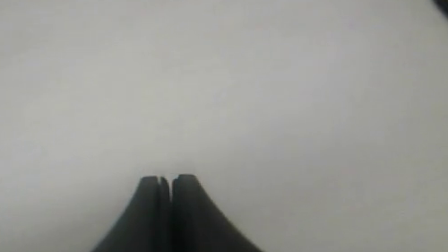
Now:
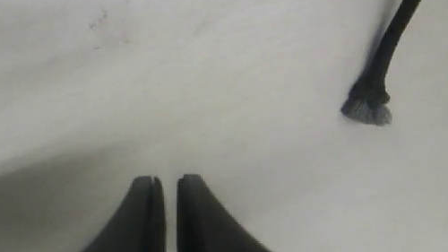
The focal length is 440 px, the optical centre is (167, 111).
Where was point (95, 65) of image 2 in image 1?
[188, 0]
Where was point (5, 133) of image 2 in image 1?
[131, 36]
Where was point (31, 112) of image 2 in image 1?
[148, 25]
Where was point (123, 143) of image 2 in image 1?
[205, 52]
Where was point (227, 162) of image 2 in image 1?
[283, 75]
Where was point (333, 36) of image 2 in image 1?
out of view
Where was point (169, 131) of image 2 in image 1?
[238, 47]
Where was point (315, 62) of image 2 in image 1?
[350, 8]
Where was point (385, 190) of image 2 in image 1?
[429, 116]
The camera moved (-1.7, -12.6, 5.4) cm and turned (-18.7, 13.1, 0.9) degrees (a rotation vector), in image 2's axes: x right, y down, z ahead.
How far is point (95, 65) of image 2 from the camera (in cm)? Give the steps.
Same point in image 1: (188, 0)
Lens distortion: small
Without the rotation = (188, 0) rotated by (18.7, -13.1, -0.9) degrees = (77, -177)
Shift in y = -177 - 65 = -242 px
Pixels from centre = -177 - 111 = -288 px
Depth = (focal length * move down - pixels from centre * move ahead) / shift = (440 * (-12.6) - (-288) * 5.4) / (-242) = (-5544 - (-1555.2)) / (-242) = -3988.8 / (-242) = 16.5 cm
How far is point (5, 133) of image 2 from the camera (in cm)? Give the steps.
Same point in image 1: (131, 36)
Lens distortion: small
Without the rotation = (131, 36) rotated by (18.7, -13.1, -0.9) degrees = (11, -134)
Shift in y = -134 - 133 = -267 px
Pixels from centre = -134 - 111 = -245 px
Depth = (focal length * move down - pixels from centre * move ahead) / shift = (440 * (-12.6) - (-245) * 5.4) / (-267) = (-5544 - (-1323)) / (-267) = -4221 / (-267) = 15.8 cm
